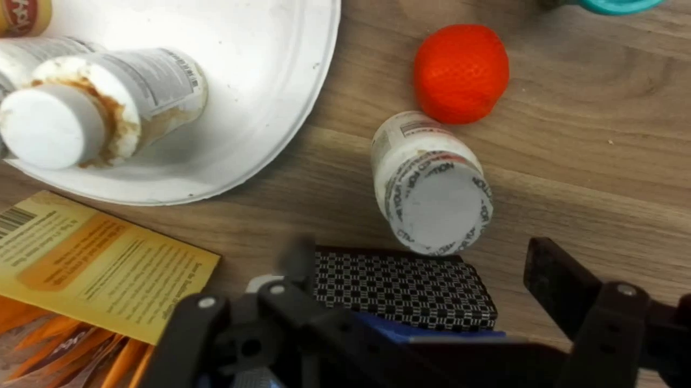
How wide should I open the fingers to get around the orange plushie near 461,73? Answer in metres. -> 0.043 metres
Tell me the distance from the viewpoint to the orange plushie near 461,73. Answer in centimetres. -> 16.8 centimetres
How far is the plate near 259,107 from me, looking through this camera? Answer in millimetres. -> 207 millimetres
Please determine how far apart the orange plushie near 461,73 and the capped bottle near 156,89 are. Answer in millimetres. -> 125 millimetres
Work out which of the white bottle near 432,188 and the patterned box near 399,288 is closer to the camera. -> The white bottle
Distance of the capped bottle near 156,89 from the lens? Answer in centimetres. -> 15.7 centimetres
